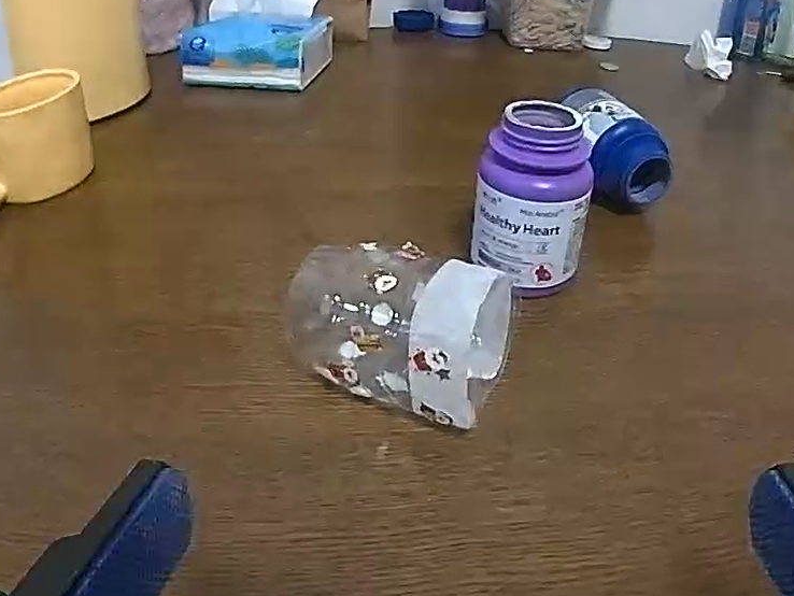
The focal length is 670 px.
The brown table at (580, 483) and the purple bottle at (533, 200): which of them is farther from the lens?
The purple bottle.
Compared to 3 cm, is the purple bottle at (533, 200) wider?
Yes.
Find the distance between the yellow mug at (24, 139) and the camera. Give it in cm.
39.3 cm.
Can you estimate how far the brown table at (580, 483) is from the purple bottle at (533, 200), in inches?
5.6 in.
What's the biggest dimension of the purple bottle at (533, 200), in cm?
10.7 cm.
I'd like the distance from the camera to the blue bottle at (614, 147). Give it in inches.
17.0 in.
